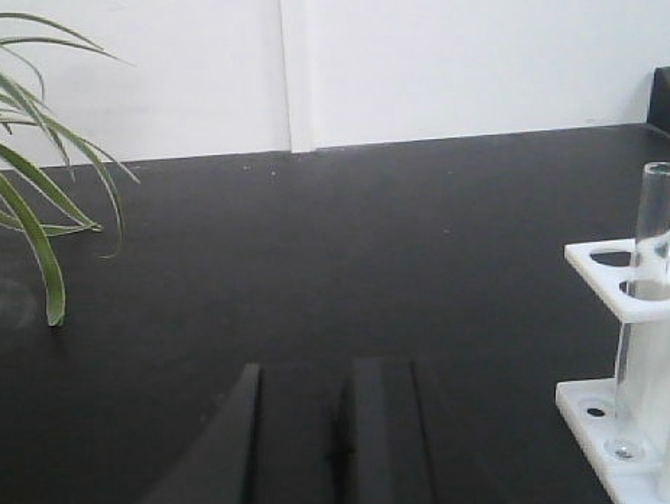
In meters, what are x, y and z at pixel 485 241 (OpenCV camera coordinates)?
(0.126, -0.009, 0.597)

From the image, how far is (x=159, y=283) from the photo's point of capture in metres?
0.544

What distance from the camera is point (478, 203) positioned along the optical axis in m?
0.675

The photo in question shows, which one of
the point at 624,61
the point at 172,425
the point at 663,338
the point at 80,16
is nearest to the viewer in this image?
the point at 663,338

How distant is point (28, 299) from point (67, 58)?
0.366m

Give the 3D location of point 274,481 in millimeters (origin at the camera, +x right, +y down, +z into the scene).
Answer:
(-7, 28, 89)

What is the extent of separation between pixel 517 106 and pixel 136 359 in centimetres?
60.5

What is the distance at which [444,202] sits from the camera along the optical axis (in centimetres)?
68.1

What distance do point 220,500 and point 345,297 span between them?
0.432 m

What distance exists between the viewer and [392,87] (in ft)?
2.783

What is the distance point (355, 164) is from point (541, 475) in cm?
49.9

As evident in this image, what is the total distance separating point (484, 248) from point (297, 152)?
0.334 m

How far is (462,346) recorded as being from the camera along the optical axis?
448 mm

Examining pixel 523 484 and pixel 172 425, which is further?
pixel 172 425

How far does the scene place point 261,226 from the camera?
63.8 centimetres

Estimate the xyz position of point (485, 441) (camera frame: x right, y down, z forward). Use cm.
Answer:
(7.7, 9.6, 36.7)

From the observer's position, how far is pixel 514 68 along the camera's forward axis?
856 mm

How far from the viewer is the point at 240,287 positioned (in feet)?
1.743

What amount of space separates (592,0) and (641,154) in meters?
0.194

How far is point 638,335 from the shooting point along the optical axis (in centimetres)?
34.1

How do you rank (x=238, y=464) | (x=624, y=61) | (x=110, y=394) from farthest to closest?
(x=624, y=61), (x=110, y=394), (x=238, y=464)

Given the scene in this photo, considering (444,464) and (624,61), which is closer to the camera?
(444,464)
